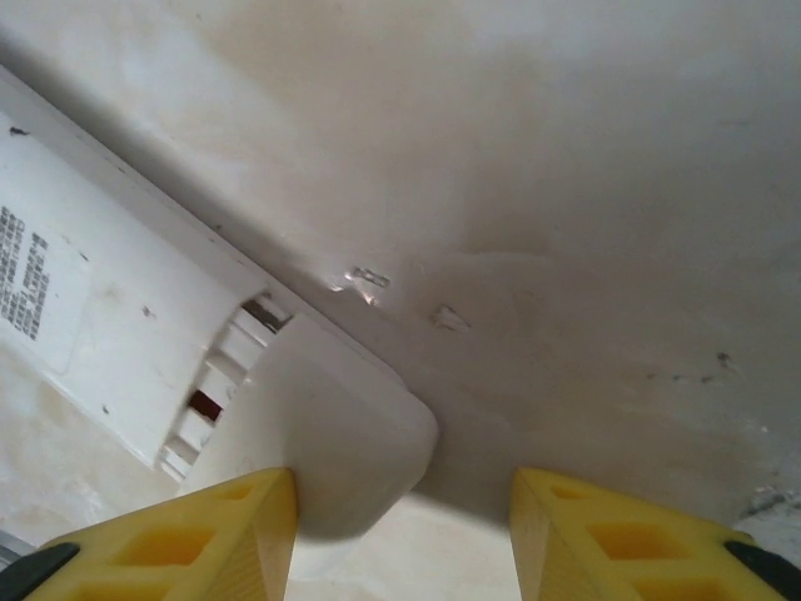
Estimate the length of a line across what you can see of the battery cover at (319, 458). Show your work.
Actual size ≈ 3.5 cm
Endpoints: (234, 395), (388, 508)
Size in the image = √((388 − 234)² + (508 − 395)²) = 191 px
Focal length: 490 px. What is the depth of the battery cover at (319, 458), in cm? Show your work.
Distance from the camera = focal length × actual size / size in the image = 490 × 3.5 / 191 = 9.0 cm
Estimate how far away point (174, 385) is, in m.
0.093
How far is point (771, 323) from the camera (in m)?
0.070
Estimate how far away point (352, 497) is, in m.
0.089
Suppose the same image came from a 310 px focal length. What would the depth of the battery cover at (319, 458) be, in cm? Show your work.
Distance from the camera = focal length × actual size / size in the image = 310 × 3.5 / 191 = 5.7 cm
